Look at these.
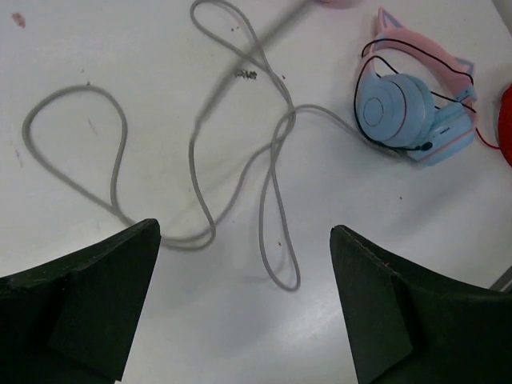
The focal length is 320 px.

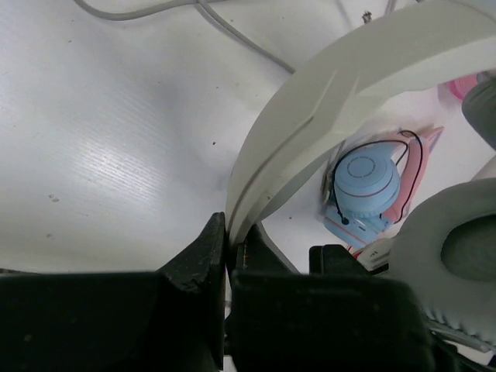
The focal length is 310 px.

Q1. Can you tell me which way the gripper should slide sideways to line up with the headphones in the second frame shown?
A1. Right.

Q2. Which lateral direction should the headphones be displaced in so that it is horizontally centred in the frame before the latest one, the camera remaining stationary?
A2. Left.

